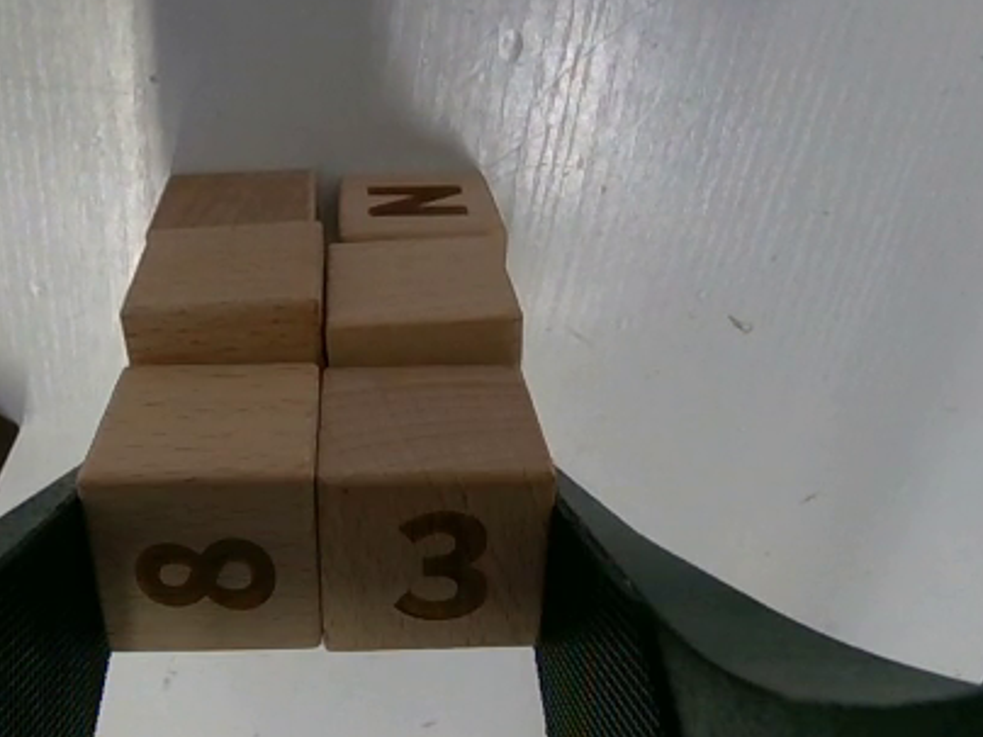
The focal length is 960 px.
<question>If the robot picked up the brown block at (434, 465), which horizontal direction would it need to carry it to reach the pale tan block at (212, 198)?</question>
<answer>left</answer>
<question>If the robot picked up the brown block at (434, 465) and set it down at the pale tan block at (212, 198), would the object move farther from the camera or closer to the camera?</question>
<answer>farther</answer>
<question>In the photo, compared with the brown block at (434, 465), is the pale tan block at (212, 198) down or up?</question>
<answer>up</answer>
